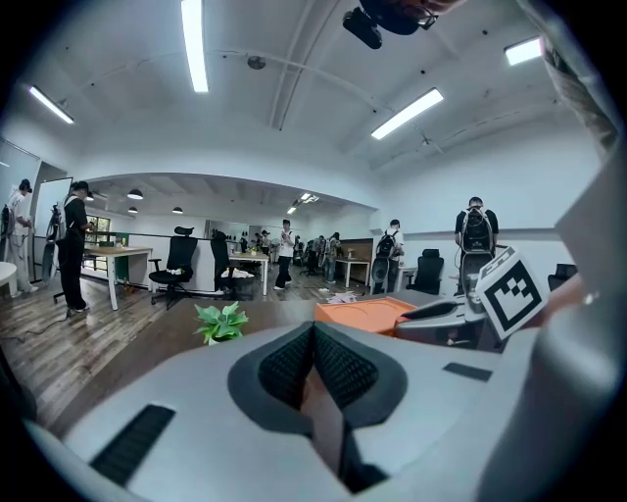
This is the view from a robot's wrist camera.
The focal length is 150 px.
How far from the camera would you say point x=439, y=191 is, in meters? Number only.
2.22
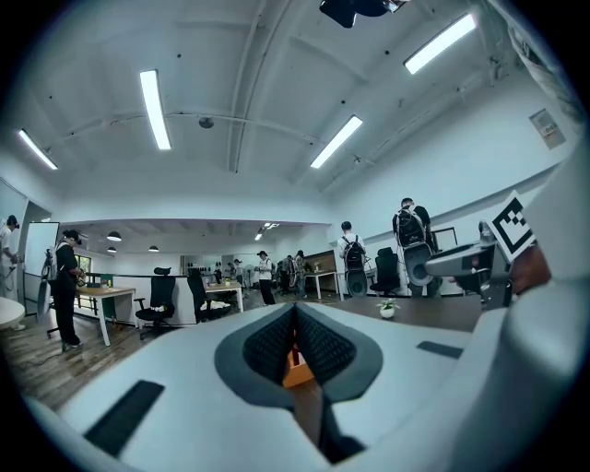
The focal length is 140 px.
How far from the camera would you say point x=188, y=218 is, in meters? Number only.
2.42
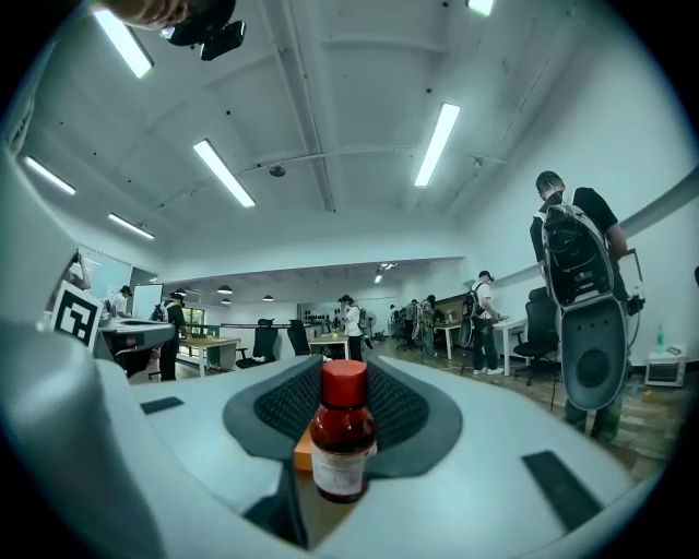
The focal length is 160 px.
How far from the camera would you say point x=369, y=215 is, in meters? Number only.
3.37
